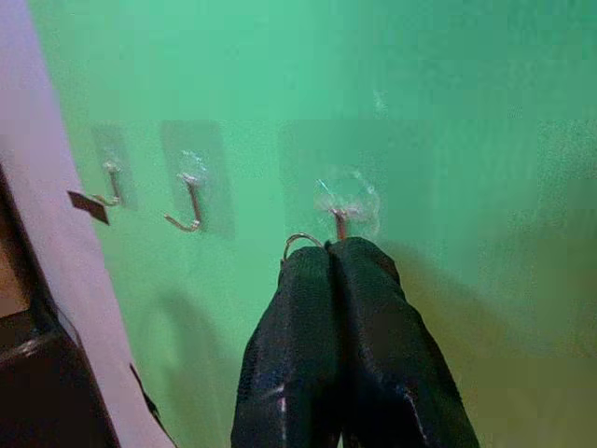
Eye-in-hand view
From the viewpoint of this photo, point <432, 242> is 3.9 inches away.
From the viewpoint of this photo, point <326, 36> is 4.0 inches away.
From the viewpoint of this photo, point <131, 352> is 15.0 inches away.
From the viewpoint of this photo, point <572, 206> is 3.0 inches away.
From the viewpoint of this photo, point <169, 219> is 8.0 inches away.
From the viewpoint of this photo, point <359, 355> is 2.4 inches away.
